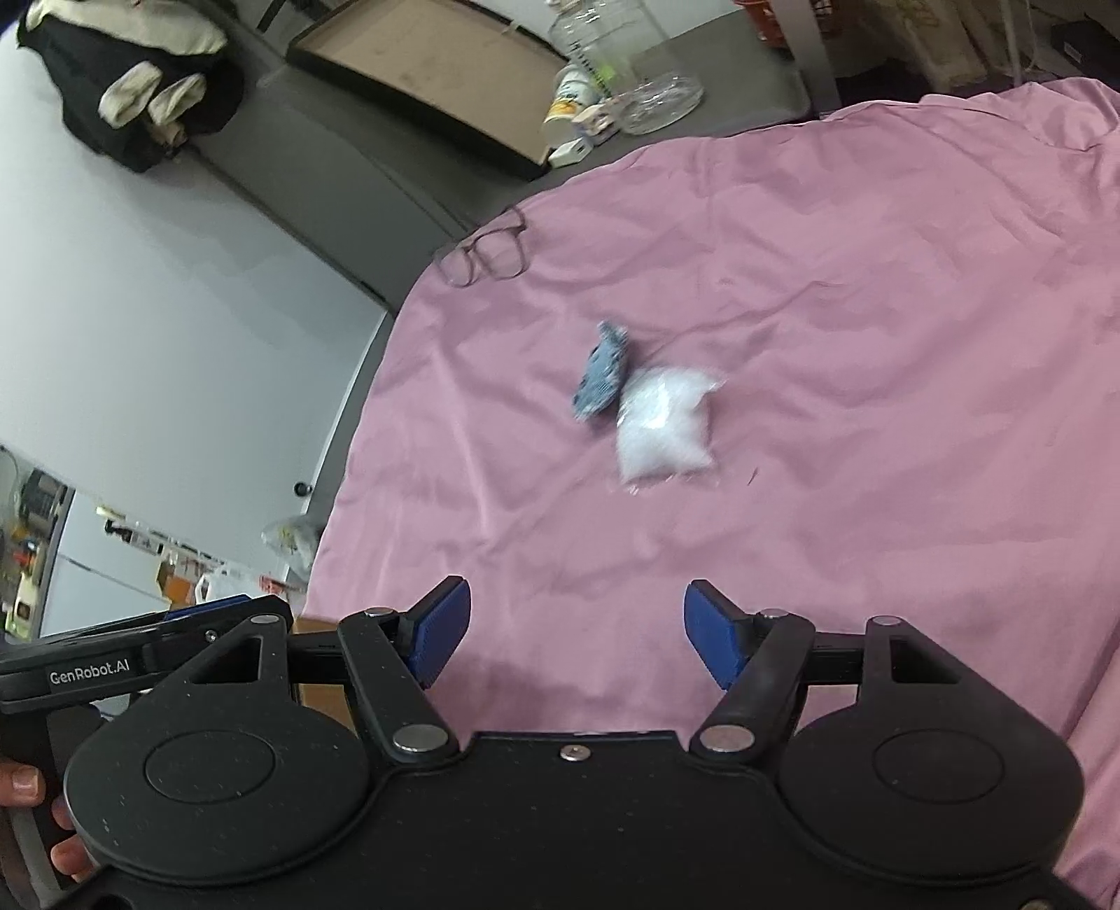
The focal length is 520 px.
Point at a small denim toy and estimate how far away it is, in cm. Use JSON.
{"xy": [604, 374], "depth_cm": 31.2}
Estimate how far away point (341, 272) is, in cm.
146.8
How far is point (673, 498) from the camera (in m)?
0.282
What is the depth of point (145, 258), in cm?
94.4
